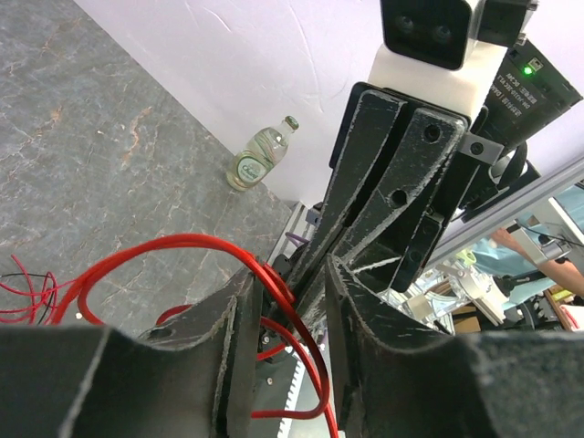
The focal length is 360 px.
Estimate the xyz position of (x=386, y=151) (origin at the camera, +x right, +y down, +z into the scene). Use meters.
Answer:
(0.043, -0.033, 0.173)

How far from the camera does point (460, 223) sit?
0.757 metres

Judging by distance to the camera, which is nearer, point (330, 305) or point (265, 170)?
point (330, 305)

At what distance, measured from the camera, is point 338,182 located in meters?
0.172

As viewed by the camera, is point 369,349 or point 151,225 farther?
point 151,225

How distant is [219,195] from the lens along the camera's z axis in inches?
24.93

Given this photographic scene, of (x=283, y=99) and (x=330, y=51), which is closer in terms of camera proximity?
(x=330, y=51)

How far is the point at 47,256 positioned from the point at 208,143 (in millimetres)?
395

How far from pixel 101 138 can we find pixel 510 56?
20.22 inches

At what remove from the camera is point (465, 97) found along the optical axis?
0.547ft

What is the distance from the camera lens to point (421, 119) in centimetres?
15.9

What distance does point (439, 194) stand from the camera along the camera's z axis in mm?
186

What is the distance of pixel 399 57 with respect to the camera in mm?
177

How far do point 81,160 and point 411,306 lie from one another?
72.9 cm

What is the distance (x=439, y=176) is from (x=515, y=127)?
0.090 m

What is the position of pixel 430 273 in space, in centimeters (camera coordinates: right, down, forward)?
(30.6, 12.3, 82.3)

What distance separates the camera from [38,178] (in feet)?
1.354
